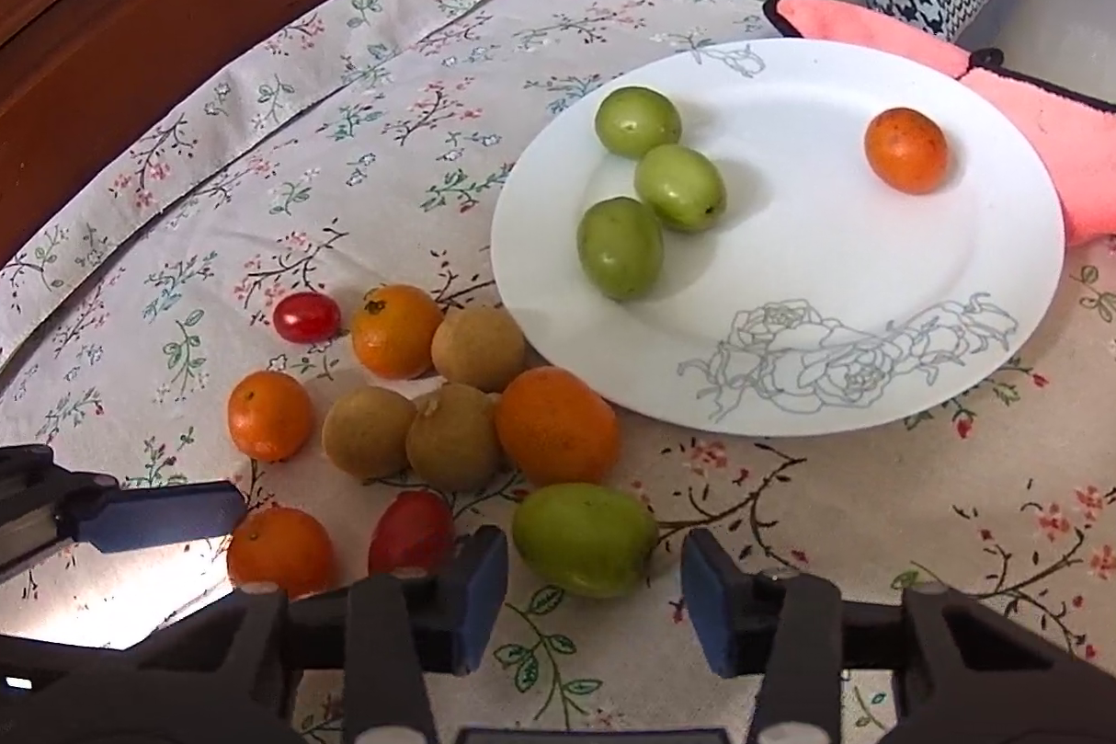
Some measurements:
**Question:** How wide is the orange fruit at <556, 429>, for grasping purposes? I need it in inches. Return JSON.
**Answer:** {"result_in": 1.4}

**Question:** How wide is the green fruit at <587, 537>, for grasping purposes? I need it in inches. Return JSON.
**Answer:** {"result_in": 1.3}

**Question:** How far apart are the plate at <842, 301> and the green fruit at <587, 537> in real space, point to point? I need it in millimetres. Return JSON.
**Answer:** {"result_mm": 110}

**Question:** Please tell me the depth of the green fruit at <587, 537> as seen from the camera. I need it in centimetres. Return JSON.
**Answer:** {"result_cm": 15.8}

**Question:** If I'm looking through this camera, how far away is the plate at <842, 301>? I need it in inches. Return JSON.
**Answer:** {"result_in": 8.0}

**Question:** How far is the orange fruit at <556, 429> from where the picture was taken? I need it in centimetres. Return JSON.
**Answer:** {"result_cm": 17.3}

